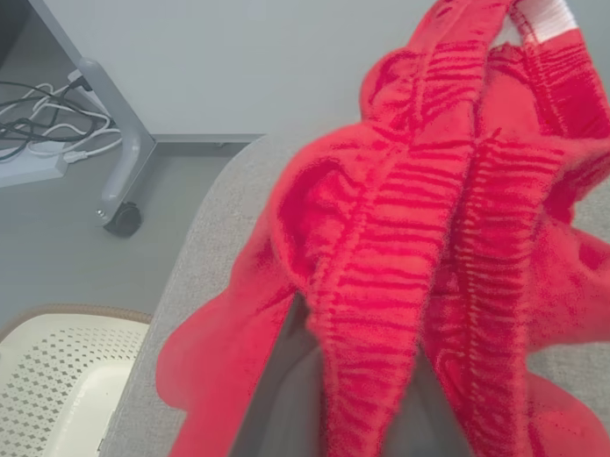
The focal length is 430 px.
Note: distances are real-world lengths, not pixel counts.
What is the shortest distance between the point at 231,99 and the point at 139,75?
141 mm

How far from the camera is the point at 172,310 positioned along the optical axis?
0.262 meters

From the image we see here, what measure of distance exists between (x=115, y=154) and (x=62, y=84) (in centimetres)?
36.6

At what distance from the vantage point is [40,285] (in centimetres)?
79.1

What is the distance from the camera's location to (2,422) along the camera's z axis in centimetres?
54.7

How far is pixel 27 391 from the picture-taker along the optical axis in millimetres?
577

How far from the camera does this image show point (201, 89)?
687 mm

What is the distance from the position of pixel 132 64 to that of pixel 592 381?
2.320ft

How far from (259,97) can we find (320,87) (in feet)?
0.333

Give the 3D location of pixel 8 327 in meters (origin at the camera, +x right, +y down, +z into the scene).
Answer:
(-0.364, 0.123, 0.563)

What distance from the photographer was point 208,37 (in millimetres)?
605

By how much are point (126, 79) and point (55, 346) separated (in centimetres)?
40.5

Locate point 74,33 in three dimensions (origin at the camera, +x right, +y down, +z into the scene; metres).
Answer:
(-0.325, -0.277, 0.652)

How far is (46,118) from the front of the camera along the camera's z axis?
1068 mm

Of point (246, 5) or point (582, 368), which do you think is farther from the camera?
point (246, 5)

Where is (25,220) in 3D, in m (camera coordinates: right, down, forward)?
(-0.542, -0.014, 0.898)

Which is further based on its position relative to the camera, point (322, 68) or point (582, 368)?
point (322, 68)

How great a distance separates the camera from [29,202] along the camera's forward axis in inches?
36.43

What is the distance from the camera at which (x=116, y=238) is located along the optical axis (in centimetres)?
80.6

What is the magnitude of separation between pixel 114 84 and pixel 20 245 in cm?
37.3
